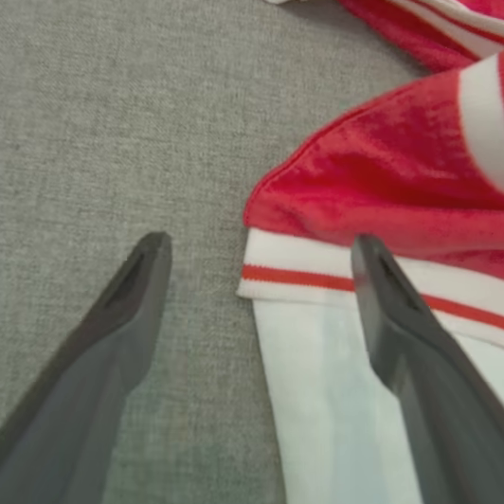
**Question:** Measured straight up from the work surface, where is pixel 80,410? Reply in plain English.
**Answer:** Measured up from the work surface, pixel 80,410 is at 4.6 centimeters.

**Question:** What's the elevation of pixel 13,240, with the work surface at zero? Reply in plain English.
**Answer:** Measured up from the work surface, pixel 13,240 is at 0.0 centimeters.

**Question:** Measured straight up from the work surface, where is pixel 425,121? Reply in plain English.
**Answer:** Relative to the work surface, the height of pixel 425,121 is 3.7 centimeters.

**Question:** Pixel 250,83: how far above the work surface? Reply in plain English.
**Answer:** Measured up from the work surface, pixel 250,83 is at 0.0 centimeters.

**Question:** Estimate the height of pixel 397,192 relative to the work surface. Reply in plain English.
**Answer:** Measured up from the work surface, pixel 397,192 is at 1.9 centimeters.

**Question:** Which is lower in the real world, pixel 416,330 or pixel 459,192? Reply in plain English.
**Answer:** The one that's lower is pixel 459,192.

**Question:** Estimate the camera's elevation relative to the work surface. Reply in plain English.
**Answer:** The lens's height over the work surface is 12.3 centimeters.

